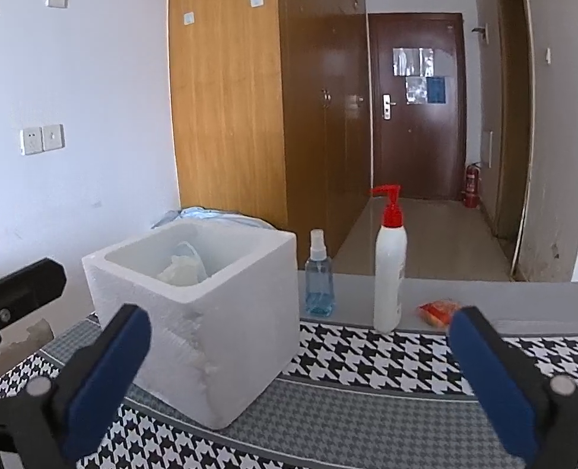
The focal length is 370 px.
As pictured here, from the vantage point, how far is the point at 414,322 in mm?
491

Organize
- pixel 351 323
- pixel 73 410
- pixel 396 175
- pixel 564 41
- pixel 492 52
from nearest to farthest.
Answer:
pixel 73 410
pixel 351 323
pixel 564 41
pixel 492 52
pixel 396 175

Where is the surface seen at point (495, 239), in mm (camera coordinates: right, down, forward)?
(1649, 71, 2589)

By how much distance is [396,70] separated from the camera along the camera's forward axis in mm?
3403

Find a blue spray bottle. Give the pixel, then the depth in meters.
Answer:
(320, 275), 0.517 meters

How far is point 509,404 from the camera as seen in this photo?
7.0cm

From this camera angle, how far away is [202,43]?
1.467 m

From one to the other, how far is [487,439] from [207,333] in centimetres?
28.7

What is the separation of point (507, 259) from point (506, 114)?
107.5 cm

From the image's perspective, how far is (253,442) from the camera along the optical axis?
31.6cm

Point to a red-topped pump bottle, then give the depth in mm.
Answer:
[388, 269], 445 mm

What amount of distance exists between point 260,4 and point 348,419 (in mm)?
1535

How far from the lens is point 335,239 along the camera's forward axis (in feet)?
8.256

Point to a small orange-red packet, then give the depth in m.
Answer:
(438, 313), 0.469 m

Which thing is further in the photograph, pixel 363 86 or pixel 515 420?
pixel 363 86

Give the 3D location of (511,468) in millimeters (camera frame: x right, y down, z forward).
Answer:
(200, 221, 236)

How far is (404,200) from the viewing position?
12.425ft

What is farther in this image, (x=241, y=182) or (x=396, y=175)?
(x=396, y=175)

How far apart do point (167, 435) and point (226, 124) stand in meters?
1.443

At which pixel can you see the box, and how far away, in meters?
[204, 334], 0.290 meters

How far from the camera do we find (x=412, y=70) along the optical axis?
131.65 inches
